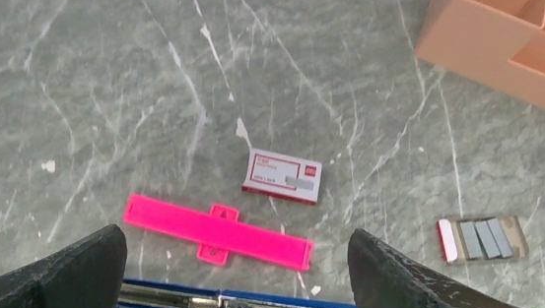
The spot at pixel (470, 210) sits 409 millimetres from the camera.
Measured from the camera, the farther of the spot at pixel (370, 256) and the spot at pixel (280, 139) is the spot at pixel (280, 139).
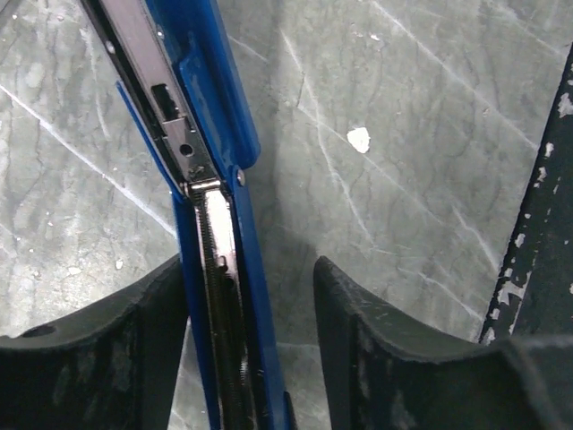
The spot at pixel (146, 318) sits 88 millimetres from the camera.
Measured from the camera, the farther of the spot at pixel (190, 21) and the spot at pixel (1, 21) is the spot at pixel (1, 21).
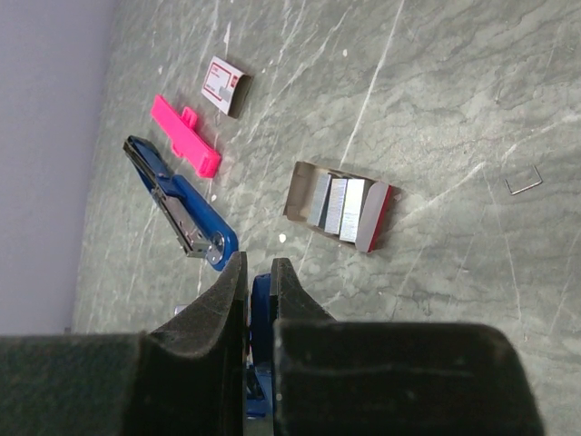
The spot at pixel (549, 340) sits 152 millimetres from the camera.
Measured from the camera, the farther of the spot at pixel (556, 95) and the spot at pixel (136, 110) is the spot at pixel (136, 110).
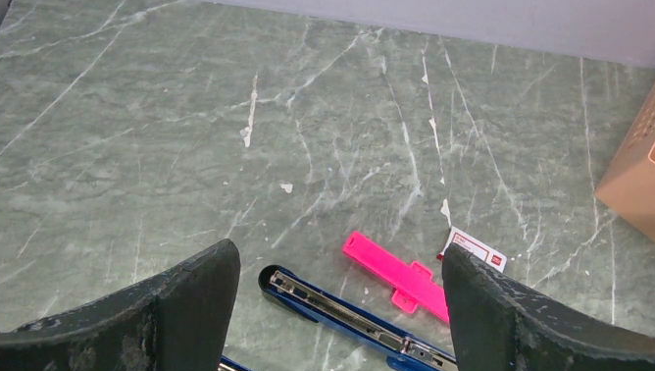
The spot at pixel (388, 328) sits 373 millimetres from the camera.
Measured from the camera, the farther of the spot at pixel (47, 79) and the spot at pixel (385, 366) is the spot at pixel (47, 79).
